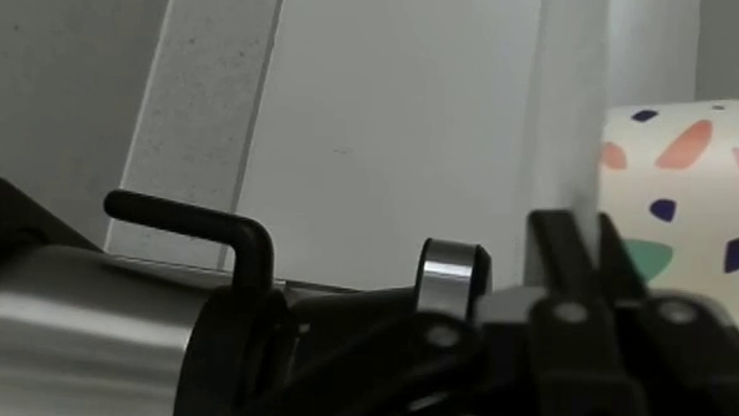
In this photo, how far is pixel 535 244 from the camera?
15.6cm

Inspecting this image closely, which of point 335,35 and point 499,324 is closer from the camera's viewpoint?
point 499,324

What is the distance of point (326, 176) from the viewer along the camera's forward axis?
0.816m

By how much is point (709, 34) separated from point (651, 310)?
27.70 inches

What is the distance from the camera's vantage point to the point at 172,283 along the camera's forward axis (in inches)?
22.36

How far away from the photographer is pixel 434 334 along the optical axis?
0.388 feet

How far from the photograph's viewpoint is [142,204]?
58.7 cm

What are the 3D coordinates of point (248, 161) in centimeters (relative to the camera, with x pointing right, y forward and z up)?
(-10.9, 82.6, 4.3)

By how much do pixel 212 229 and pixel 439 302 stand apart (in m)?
0.167

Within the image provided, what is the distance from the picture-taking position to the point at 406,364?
0.113 meters

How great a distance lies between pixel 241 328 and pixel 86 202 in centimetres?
29.3

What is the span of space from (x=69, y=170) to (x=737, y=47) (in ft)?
1.691

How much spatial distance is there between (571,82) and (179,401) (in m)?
0.390

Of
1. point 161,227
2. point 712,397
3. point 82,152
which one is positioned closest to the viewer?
point 712,397

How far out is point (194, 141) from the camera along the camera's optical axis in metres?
0.823

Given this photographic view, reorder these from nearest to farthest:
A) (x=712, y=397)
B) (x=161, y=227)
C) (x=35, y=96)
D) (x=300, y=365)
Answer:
(x=712, y=397), (x=300, y=365), (x=161, y=227), (x=35, y=96)

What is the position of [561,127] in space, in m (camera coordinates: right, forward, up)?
(0.037, 0.175, 0.016)

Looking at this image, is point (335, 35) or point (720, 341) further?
point (335, 35)

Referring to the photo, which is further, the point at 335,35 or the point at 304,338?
the point at 335,35

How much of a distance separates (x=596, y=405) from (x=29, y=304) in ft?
1.642

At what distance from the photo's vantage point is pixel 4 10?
23.78 inches

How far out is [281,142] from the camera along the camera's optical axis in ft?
2.716

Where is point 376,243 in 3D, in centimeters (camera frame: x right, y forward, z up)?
(0.6, 79.4, -3.0)
